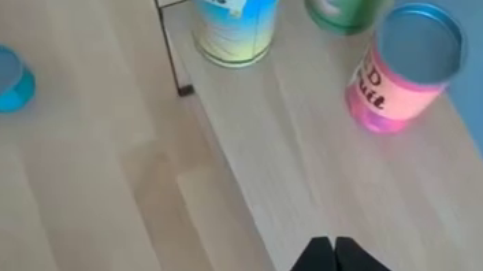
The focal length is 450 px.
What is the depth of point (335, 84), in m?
0.370
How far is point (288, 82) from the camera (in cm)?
36.5
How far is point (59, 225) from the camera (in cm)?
45.4
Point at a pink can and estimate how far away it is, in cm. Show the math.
Location: (413, 59)
Opposite edges: (360, 123), (446, 13)
Size in pixels = √((446 - 360)² + (123 - 13)²) = 140 px
Actual size ≈ 9.9 cm
Distance from the camera = focal length × actual size / size in pixels = 450 × 9.9 / 140 = 31.8 cm
